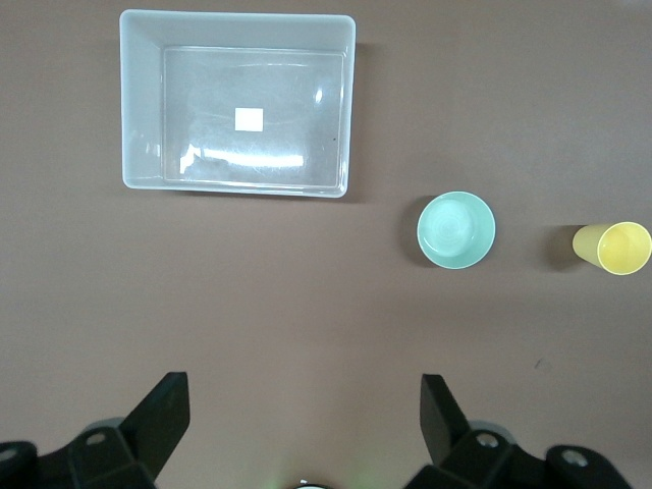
1. What's the distance to the cup at (618, 249) from the camera position in cm? Digits only.
58.5
2. is the bowl at (455, 228) thinner than 7 cm across
Answer yes or no.
no
